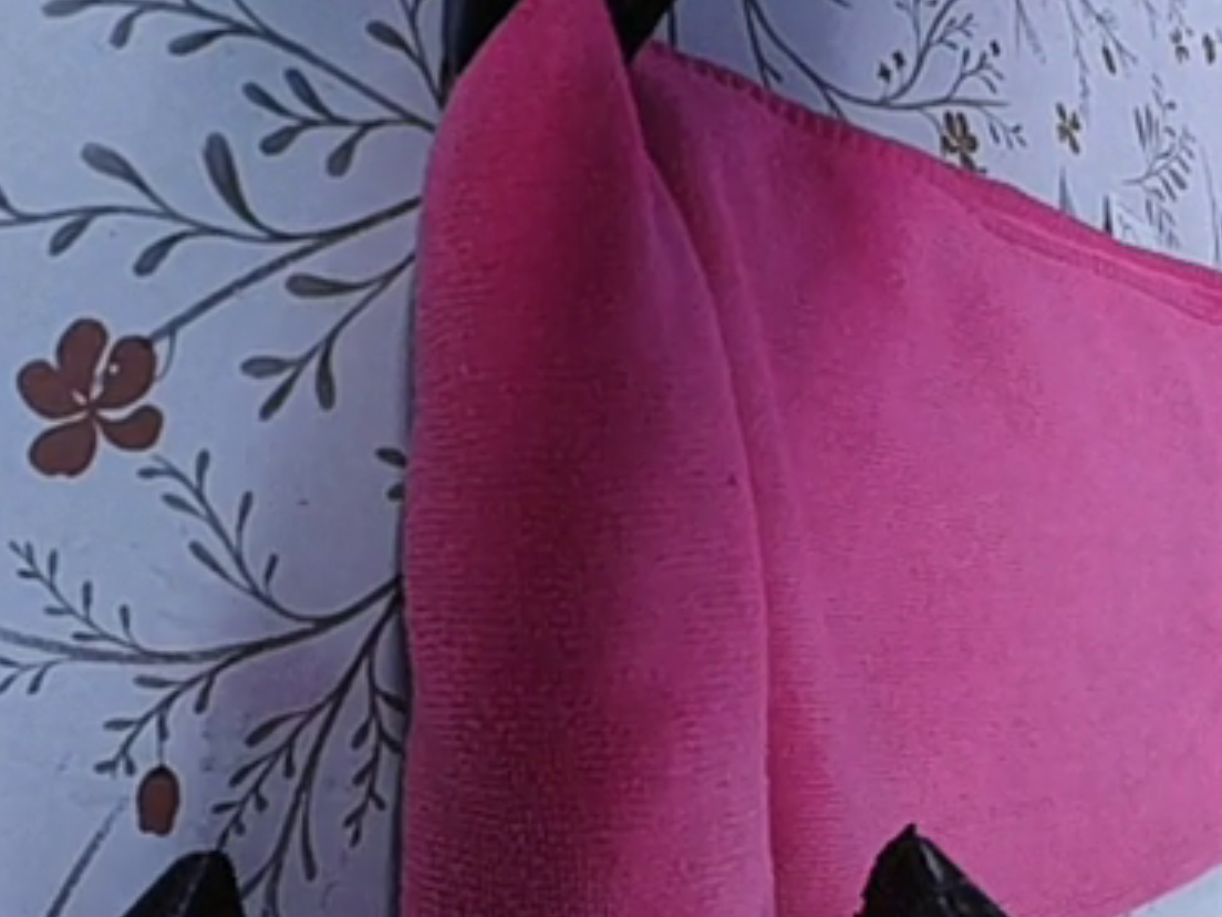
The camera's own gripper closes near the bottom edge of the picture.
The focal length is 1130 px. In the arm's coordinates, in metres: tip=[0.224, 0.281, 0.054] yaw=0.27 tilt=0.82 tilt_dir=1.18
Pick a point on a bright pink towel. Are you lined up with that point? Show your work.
Bright pink towel: pixel (841, 483)
Where the gripper would land if it went straight down: (461, 859)
Error right in the image ≈ 0.082 m
Error up in the image ≈ 0.040 m
Image right, in the arm's axes = (cos(yaw), sin(yaw)) = (cos(0.27), sin(0.27)) = (0.964, 0.267)
Image up, in the arm's axes = (-sin(yaw), cos(yaw)) = (-0.267, 0.964)
Move = error right × image right + error up × image up = 0.082 × (0.964, 0.267) + 0.040 × (-0.267, 0.964) = (0.068, 0.060) m
New position = tip + move = (0.224, 0.281) + (0.068, 0.060) = (0.292, 0.341) m
Length of the move = √(0.068² + 0.060²) = 0.091 m
Lined up (within 0.02 m)? 0.091 ≥ 0.02, so no
